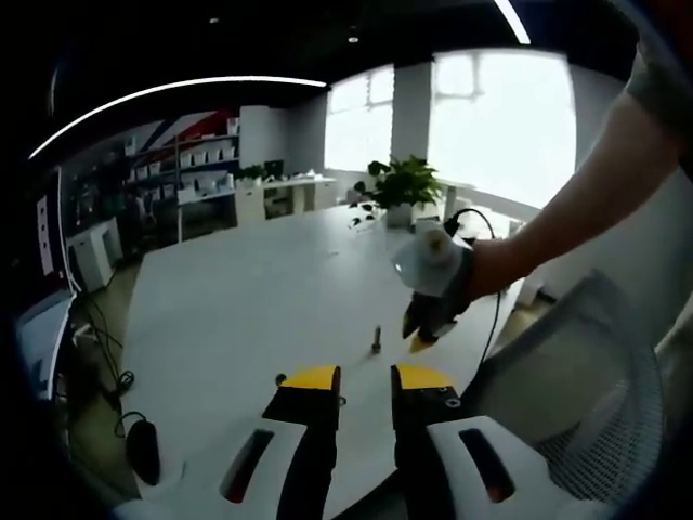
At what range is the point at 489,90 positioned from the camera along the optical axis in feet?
5.949

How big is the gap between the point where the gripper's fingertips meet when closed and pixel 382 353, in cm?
29.4

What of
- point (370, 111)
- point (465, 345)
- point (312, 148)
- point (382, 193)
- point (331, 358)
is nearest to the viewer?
point (331, 358)

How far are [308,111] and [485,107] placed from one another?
4.230 meters

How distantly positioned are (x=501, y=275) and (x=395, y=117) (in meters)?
3.491

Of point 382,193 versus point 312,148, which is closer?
point 382,193

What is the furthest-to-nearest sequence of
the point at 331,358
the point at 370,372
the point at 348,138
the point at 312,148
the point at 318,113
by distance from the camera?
the point at 312,148
the point at 318,113
the point at 348,138
the point at 331,358
the point at 370,372

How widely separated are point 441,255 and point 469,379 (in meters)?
0.265

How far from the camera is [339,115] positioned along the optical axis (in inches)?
152.87

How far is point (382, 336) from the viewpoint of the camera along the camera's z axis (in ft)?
1.429

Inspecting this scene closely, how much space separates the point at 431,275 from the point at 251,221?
3.282m

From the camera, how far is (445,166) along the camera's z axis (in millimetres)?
2656

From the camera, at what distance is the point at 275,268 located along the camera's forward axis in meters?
0.677

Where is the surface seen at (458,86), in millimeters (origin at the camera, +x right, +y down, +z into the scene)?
(1238, -2289, 2079)

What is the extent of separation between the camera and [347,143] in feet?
12.975

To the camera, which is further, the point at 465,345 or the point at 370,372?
the point at 465,345

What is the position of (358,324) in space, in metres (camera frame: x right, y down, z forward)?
(-0.006, 0.123, 0.468)

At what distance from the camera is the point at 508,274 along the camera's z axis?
0.734ft

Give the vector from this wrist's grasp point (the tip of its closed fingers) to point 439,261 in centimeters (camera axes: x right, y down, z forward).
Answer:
(7.7, -5.4, 8.7)

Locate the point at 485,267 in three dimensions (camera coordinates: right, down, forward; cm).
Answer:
(14.1, 0.2, 23.6)

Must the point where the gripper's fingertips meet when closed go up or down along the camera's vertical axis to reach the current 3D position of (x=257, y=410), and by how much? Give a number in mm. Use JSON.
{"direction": "down", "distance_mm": 166}

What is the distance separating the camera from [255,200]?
292.0cm

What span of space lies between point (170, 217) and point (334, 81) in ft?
14.860

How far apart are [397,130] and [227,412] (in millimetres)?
3574

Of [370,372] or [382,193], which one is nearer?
[370,372]

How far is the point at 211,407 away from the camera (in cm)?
24.9

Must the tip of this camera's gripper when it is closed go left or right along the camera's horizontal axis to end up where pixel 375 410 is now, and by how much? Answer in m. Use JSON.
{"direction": "right", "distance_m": 0.022}
